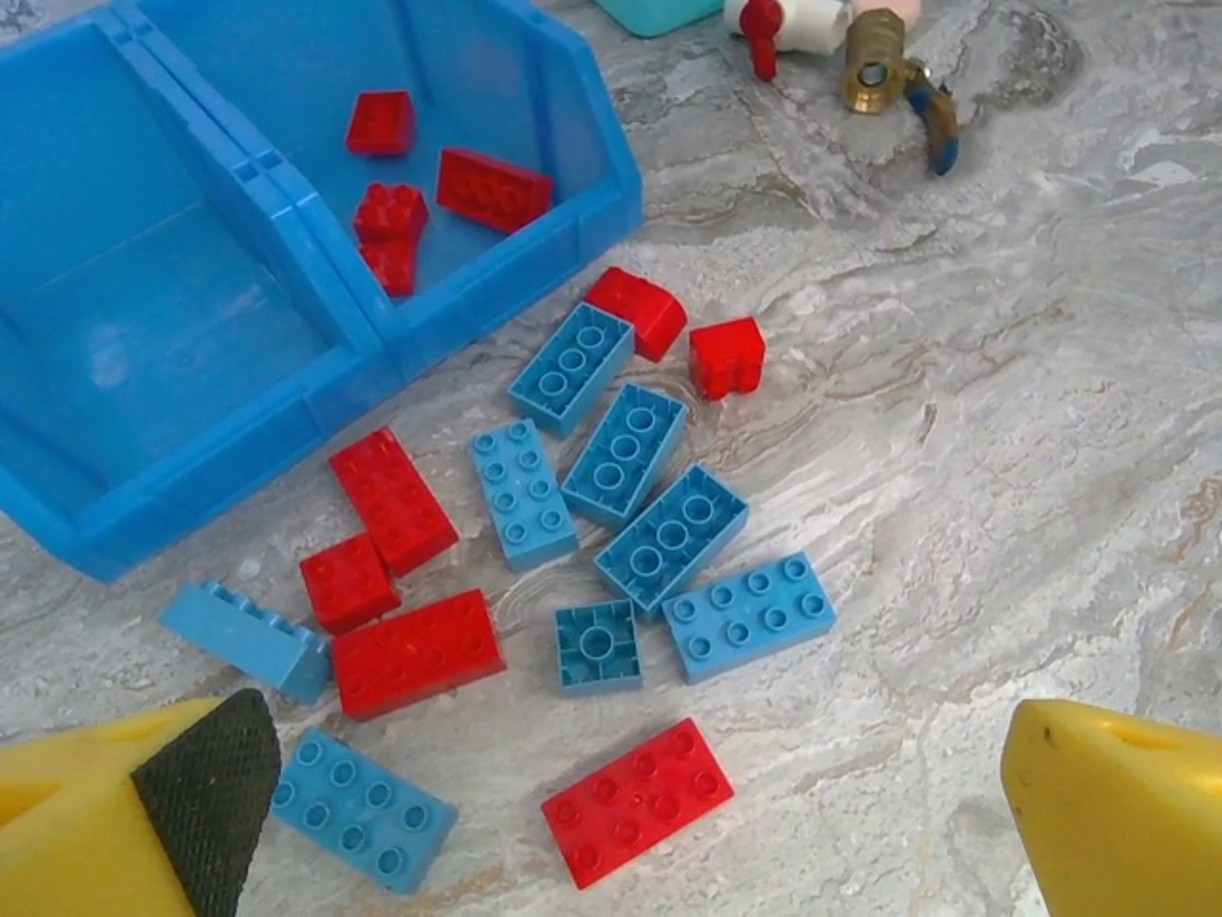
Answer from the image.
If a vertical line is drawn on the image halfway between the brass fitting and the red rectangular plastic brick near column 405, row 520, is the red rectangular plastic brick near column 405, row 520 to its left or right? left
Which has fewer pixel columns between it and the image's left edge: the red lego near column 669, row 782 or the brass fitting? the red lego
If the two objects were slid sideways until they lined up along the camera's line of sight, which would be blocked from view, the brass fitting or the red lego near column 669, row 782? the brass fitting
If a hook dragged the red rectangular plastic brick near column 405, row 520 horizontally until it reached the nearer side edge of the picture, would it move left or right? left
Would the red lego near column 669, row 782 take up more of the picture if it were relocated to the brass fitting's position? no
